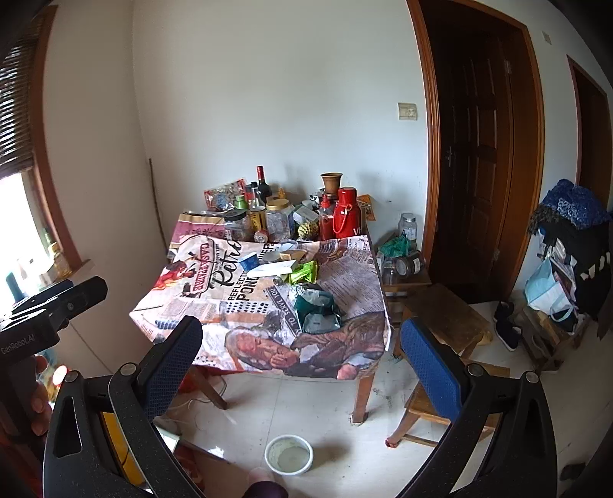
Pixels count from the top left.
Input: How much further from the lens than the table at <356, 306> is point <225, 189>?
(A) 0.93 meters
(B) 0.59 meters
Output: (B)
Input: does the camera sit more than 2 meters from the wooden stool at <444, 318>
(A) No
(B) Yes
Output: (A)
Input: So is the red thermos at <346, 220> further from the camera than 1.4 meters, would you say?
(A) No
(B) Yes
Output: (A)
Input: Please tell me the depth of the white bowl at <288, 453> as seen from the camera.
(A) 0.75 meters
(B) 1.44 meters
(C) 0.39 meters
Output: (A)
Input: Need depth of the white flat box at <274, 267> from the camera.
(A) 0.32 meters
(B) 0.14 meters
(C) 0.69 meters
Output: (C)
Input: What's the depth of the blue cup at <249, 261> in this frame?
(A) 1.08 meters
(B) 0.73 meters
Output: (B)
Input: The bright green wrapper at <303, 273> is it farther from camera than point <151, 130>?
(A) Yes
(B) No
Output: (B)
Input: Give me the depth of the dark green crumpled wrapper at <317, 308>.
(A) 0.26 meters
(B) 0.52 meters
Output: (B)
